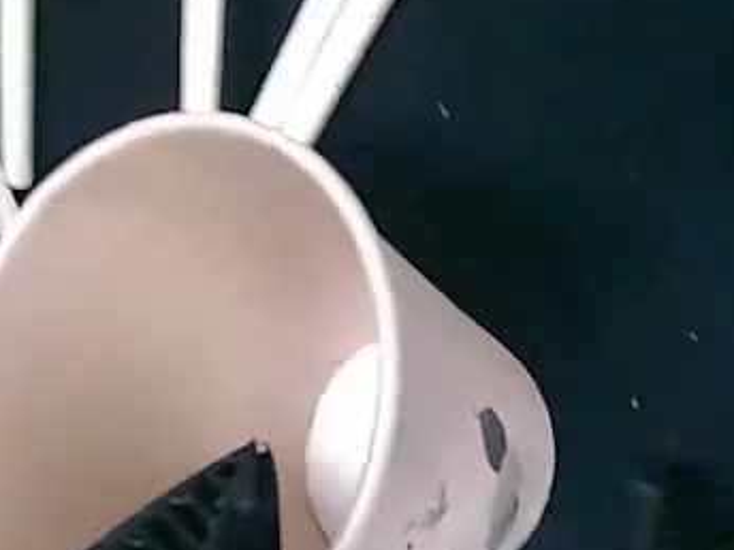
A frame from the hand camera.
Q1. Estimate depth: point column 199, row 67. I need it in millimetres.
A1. 181 mm

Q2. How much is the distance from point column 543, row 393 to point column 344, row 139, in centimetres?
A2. 6.9 cm

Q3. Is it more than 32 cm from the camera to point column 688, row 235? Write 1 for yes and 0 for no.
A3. 0

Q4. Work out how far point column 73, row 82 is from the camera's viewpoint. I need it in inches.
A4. 7.3 in

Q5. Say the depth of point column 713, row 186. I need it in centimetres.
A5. 18.8 cm

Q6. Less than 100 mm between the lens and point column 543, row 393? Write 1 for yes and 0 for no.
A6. 0

